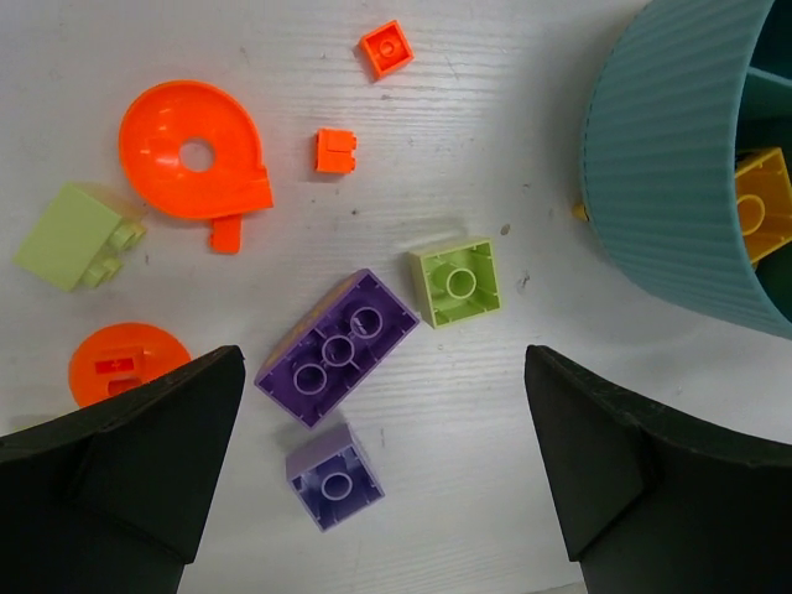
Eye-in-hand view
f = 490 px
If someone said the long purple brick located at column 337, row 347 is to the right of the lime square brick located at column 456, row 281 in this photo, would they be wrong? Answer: yes
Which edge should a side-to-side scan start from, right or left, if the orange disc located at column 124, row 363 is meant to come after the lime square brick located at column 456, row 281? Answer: right
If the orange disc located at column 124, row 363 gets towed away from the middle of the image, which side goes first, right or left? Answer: left
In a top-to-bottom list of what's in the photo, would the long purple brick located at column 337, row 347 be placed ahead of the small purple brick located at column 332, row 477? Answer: yes
